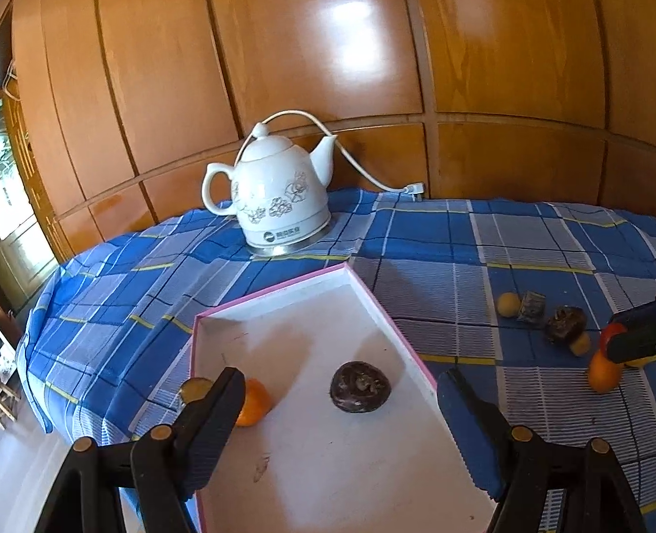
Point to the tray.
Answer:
[392,320]

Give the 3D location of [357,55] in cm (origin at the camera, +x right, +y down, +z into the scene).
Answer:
(4.8, -38.2, 44.2)

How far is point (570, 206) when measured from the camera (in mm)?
435

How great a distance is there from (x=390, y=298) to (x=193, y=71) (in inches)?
24.87

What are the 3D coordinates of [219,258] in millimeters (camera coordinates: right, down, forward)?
(-183, -15, 483)

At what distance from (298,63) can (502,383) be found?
59.0 centimetres

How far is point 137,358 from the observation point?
0.936ft

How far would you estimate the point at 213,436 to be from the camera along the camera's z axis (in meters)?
0.078

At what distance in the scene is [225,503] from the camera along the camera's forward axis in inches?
6.37

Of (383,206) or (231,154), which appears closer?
(383,206)

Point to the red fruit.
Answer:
(609, 333)

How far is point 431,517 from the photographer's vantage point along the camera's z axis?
133 mm

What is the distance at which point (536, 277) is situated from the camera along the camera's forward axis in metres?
0.309

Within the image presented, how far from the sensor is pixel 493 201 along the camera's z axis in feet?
1.591

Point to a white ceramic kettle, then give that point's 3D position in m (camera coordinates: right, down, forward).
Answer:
(279, 203), at (-0.069, -0.090, 0.420)

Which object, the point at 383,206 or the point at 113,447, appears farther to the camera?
the point at 383,206

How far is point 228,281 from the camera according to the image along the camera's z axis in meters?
0.427

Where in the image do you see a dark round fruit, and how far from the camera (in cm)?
(361,386), 21.0 cm

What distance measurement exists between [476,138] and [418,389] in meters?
0.467

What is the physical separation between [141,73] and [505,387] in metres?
0.918

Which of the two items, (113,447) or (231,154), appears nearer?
(113,447)
